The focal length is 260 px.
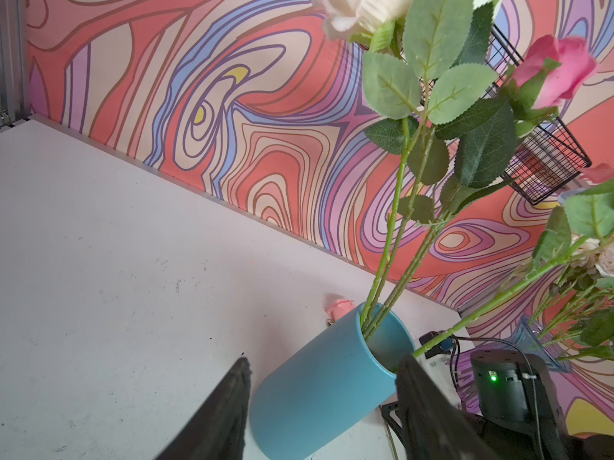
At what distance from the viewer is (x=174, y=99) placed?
482mm

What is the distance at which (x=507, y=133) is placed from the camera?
0.652 feet

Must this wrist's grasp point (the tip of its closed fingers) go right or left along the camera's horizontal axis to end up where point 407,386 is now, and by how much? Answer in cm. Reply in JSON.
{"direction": "right", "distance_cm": 2.5}

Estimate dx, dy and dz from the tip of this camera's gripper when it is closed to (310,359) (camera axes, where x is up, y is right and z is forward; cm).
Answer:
(-7.3, -0.1, 16.9)

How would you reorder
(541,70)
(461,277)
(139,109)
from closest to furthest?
(541,70) < (139,109) < (461,277)

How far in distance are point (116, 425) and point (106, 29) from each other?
0.516m

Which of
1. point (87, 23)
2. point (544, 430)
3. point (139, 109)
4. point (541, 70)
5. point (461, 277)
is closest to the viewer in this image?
point (541, 70)

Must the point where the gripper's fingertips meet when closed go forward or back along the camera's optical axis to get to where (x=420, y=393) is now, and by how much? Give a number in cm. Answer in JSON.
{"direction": "back", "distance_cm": 2.3}

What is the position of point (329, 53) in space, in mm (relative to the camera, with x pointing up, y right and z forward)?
(287, 40, 441)

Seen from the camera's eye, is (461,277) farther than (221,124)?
Yes

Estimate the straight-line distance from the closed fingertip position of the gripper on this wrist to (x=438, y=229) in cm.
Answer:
19.3

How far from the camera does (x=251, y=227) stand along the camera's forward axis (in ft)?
1.868

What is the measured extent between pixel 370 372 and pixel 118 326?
305 millimetres

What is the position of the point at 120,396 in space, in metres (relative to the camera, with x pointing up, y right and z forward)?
(-0.166, -0.198, 0.290)

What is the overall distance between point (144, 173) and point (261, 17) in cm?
33.6

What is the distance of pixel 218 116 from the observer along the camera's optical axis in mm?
500

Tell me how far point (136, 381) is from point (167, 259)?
16.6 cm

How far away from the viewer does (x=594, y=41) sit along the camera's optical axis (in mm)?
426

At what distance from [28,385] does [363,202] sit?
571 mm

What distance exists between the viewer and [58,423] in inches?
10.14

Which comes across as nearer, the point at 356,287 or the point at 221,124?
the point at 221,124

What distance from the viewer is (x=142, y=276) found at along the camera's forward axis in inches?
15.08

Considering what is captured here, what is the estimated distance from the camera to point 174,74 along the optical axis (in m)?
0.459

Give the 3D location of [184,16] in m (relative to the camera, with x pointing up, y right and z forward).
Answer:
(0.314, -0.191, 0.412)

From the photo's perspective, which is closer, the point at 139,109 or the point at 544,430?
the point at 544,430

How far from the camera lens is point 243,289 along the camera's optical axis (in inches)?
17.85

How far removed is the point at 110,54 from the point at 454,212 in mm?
567
